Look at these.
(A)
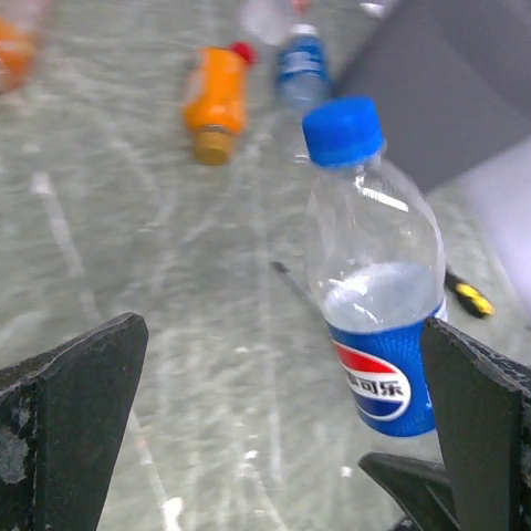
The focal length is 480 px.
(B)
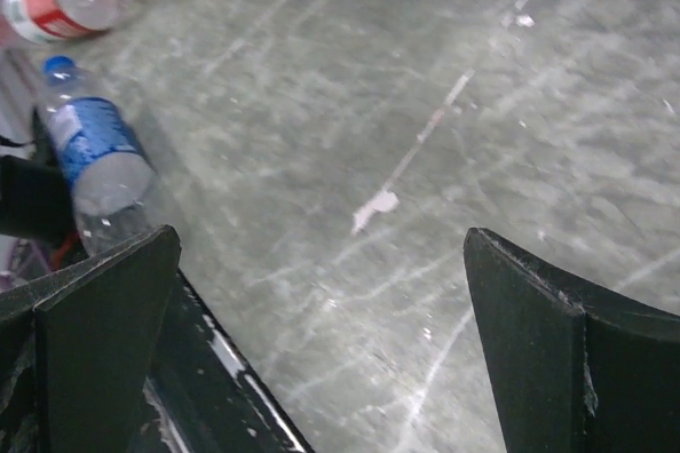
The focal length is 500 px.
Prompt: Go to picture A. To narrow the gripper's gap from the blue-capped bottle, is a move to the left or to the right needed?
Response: right

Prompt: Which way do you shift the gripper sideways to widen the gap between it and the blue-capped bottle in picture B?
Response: right

